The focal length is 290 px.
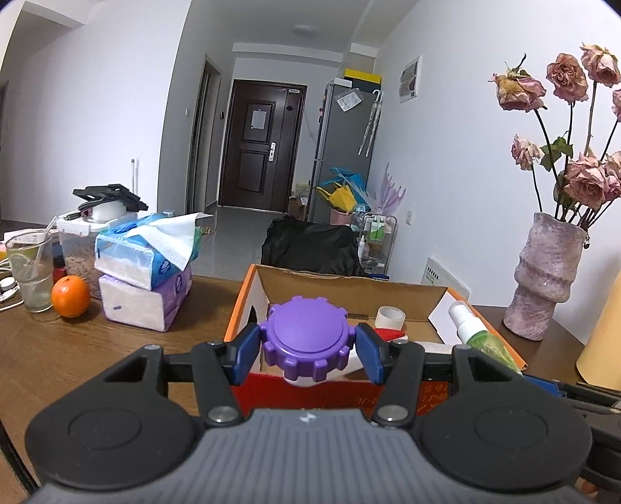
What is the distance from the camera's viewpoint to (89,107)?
76.96 inches

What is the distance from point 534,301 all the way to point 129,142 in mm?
2959

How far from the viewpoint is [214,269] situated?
2.350 meters

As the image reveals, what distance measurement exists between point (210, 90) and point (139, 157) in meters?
1.814

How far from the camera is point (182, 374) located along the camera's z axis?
0.095 meters

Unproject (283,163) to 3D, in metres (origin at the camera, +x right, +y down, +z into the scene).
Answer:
(-0.407, -1.534, 4.504)

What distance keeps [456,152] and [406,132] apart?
0.777 metres

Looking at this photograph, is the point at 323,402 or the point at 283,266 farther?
the point at 283,266

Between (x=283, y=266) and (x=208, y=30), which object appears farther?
(x=208, y=30)

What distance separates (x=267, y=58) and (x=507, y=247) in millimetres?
4514

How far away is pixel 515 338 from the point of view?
1.476ft

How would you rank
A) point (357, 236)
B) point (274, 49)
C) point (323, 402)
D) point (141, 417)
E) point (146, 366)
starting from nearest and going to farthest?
point (141, 417) < point (146, 366) < point (323, 402) < point (357, 236) < point (274, 49)

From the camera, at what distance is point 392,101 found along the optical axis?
2293mm

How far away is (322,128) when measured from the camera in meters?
2.734

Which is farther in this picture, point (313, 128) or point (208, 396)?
point (313, 128)

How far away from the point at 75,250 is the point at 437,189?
158.9 cm

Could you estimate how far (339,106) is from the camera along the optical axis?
264.3 centimetres

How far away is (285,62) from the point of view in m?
3.847

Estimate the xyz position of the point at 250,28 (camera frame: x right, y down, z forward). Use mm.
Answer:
(-807, -3152, 2981)

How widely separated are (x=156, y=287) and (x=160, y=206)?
2553 millimetres

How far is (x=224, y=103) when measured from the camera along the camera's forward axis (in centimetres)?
386.7

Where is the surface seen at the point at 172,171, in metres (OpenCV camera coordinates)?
(-1.402, -0.887, 2.647)

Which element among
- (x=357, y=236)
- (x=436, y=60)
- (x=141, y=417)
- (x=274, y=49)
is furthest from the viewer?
(x=274, y=49)
